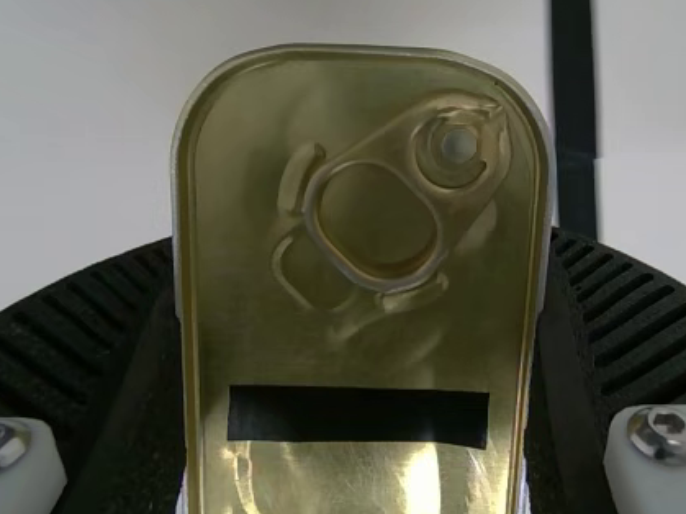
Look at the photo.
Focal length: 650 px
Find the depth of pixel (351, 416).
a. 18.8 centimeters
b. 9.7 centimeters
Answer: b
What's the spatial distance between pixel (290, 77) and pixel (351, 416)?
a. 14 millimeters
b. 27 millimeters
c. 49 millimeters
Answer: c
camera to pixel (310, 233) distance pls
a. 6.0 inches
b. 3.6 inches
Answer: b
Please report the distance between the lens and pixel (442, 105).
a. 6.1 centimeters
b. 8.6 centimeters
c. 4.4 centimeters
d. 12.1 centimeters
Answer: b
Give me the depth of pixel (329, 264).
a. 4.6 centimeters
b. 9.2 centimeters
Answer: b
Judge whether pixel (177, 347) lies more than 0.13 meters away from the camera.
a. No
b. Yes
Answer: a
